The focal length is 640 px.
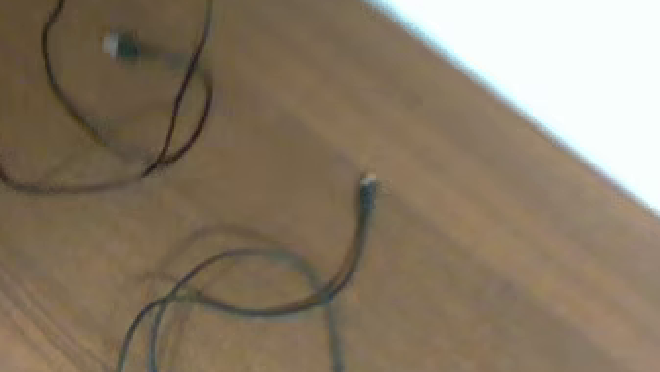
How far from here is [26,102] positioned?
492 mm

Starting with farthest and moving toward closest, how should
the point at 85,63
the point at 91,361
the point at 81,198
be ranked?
1. the point at 85,63
2. the point at 81,198
3. the point at 91,361

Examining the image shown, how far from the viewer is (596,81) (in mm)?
541

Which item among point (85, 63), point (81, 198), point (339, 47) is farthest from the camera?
point (339, 47)

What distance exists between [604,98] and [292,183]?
0.881 ft

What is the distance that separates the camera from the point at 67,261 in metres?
0.46

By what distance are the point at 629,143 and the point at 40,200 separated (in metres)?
0.49

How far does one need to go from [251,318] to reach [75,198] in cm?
16.5

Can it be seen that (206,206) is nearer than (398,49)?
Yes

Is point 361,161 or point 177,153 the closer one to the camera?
point 177,153

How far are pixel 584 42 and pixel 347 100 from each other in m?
0.19

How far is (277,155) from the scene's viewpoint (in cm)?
53.1

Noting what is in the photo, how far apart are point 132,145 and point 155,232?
7.5cm

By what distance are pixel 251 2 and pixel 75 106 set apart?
0.18 meters

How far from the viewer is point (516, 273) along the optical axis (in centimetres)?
55.2

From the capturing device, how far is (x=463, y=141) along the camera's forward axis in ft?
1.90

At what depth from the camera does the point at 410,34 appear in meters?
0.60

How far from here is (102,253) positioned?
1.543 ft

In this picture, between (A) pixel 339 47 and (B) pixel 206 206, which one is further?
(A) pixel 339 47

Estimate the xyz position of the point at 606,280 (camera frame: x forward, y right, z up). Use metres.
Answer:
(0.571, 0.235, -0.082)

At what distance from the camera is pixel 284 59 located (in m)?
0.56

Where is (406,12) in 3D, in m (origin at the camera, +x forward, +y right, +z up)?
(0.601, 0.069, 0.161)

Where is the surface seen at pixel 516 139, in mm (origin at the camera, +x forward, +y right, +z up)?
(594, 166, 42)
